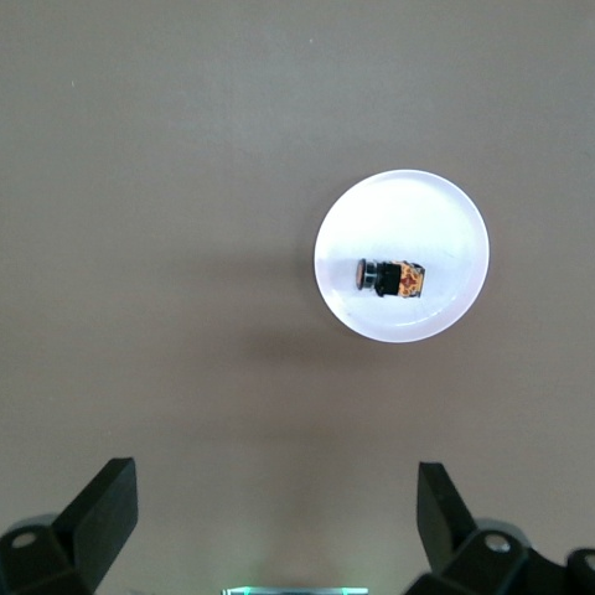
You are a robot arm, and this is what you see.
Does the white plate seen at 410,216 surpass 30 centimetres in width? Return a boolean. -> false
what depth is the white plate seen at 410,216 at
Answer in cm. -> 51
